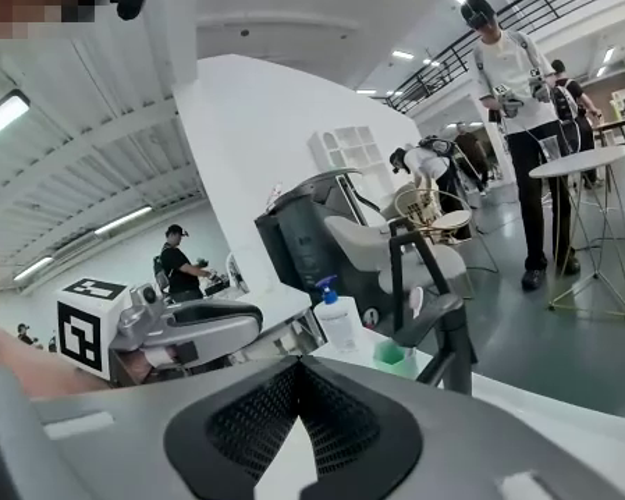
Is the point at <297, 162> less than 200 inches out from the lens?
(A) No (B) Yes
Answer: B
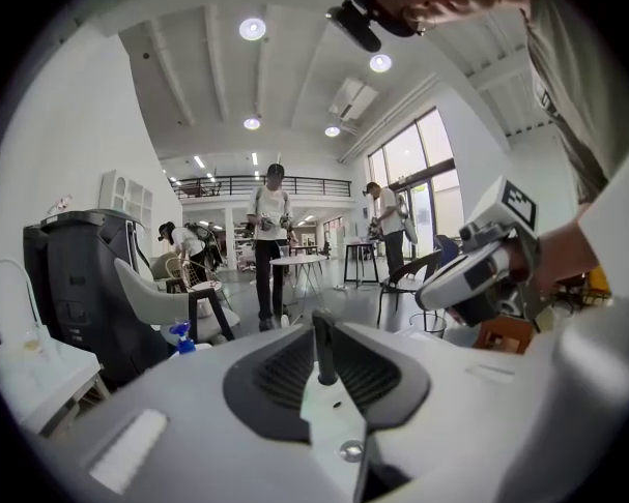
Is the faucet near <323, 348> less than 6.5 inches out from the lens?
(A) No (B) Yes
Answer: A
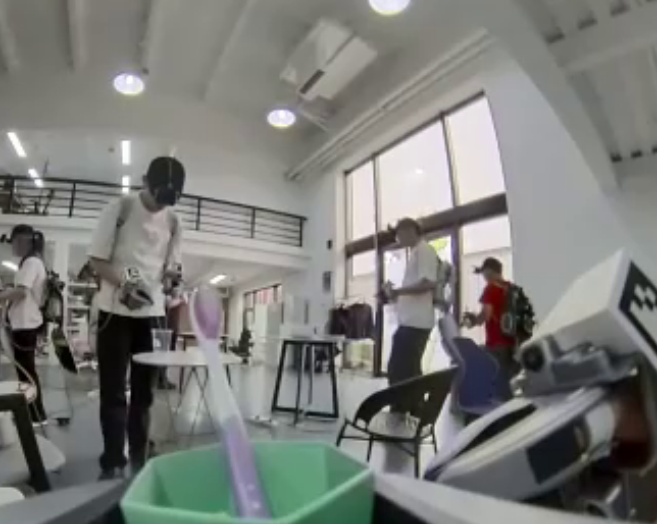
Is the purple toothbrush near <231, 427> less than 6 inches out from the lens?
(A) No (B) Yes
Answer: B
